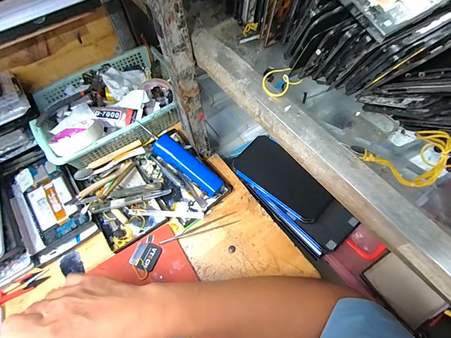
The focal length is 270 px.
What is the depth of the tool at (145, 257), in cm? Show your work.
Edges: (152, 242), (139, 269)
Physical span parallel to the image plane ≈ 4.7 cm
Span in the image = √((152 - 139)² + (269 - 242)²) = 30 px
Depth = focal length × physical span / span in the image = 270 × 4.7 / 30 = 42.3 cm
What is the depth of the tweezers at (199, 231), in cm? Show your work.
Edges: (158, 242), (237, 212)
Physical span parallel to the image plane ≈ 14.2 cm
Span in the image = √((237 - 158)² + (242 - 212)²) = 85 px
Depth = focal length × physical span / span in the image = 270 × 14.2 / 85 = 45.1 cm
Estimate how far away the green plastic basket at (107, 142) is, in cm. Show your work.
Edges: (48, 160), (174, 104)
Physical span parallel to the image plane ≈ 27.6 cm
Span in the image = √((174 - 48)² + (160 - 104)²) = 138 px
Depth = focal length × physical span / span in the image = 270 × 27.6 / 138 = 54.0 cm
